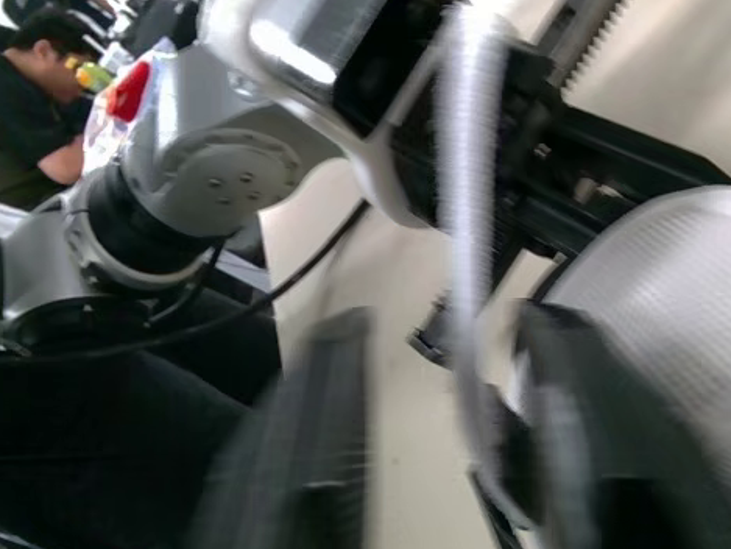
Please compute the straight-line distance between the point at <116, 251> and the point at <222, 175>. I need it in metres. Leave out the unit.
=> 0.073
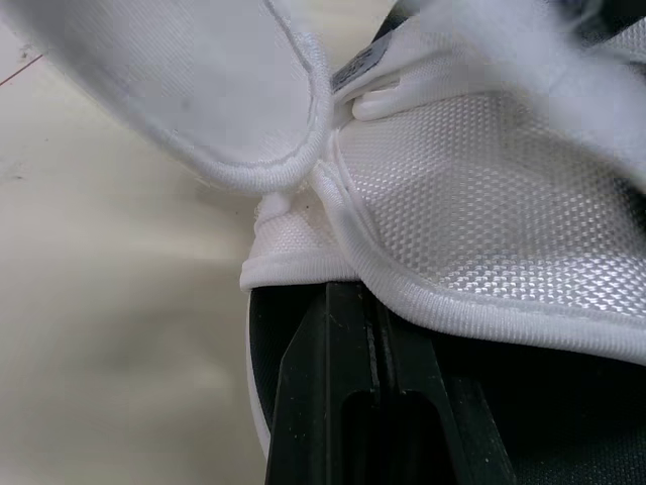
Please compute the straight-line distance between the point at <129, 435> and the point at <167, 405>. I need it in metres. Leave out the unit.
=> 0.012
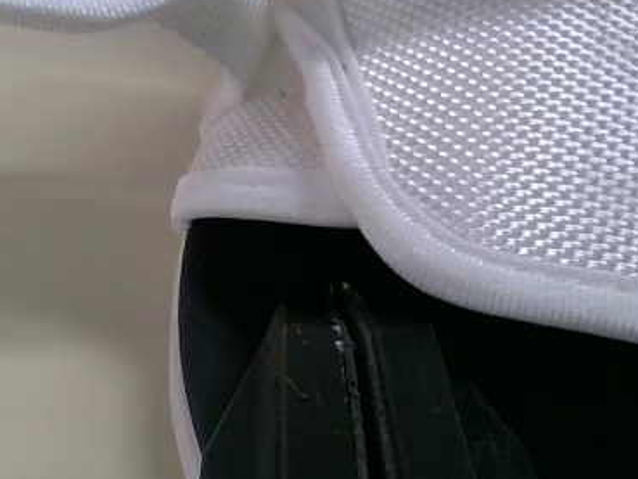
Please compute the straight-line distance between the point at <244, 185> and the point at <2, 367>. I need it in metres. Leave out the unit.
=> 0.069
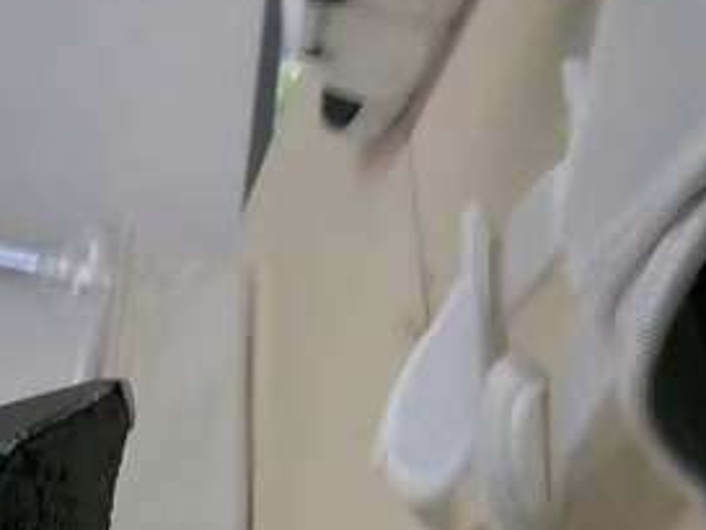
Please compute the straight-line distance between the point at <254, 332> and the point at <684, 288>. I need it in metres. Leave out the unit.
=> 0.547
